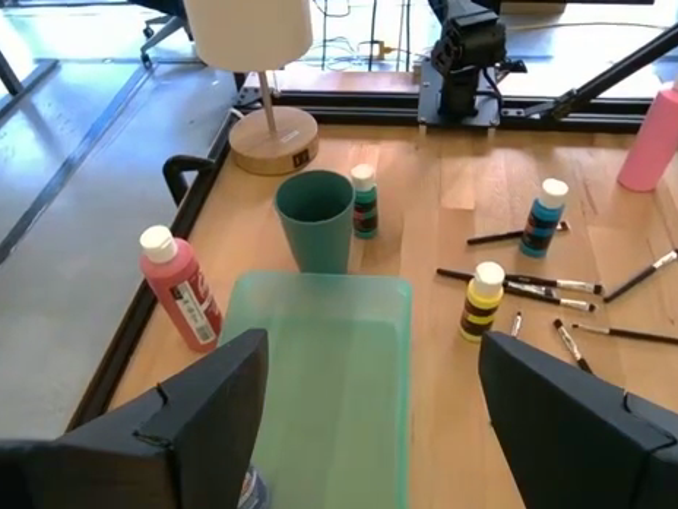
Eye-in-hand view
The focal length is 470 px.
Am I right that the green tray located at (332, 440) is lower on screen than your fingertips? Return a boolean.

True.

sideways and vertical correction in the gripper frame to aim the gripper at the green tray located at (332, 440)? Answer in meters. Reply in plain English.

The sideways and vertical offset from the gripper's axis to the green tray located at (332, 440) is 0.008 m to the left and 0.257 m down.

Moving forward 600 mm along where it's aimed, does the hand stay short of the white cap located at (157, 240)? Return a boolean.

false

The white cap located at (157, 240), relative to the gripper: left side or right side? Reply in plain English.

The lateral correction needed for the white cap located at (157, 240) is to the left.

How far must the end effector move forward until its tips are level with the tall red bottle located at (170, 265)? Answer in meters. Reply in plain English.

In the gripper's forward direction, the gap from the tips to the tall red bottle located at (170, 265) measures 0.309 m.

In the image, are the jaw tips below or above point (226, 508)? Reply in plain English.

In the image, the jaw tips are above point (226, 508).

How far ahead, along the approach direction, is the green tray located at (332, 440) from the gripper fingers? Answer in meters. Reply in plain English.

Projected onto the approach axis, the distance from the fingertips to the green tray located at (332, 440) comes to 0.276 m.

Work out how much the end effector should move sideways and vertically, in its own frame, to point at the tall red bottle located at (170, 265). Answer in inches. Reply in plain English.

The sideways and vertical offset from the gripper's axis to the tall red bottle located at (170, 265) is 6.1 in to the left and 3.5 in down.

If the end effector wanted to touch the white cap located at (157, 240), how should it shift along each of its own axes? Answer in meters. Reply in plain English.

Measured from the fingertips in the tool frame, the white cap located at (157, 240) lies 0.163 m to the left, 0.064 m down and 0.304 m forward.

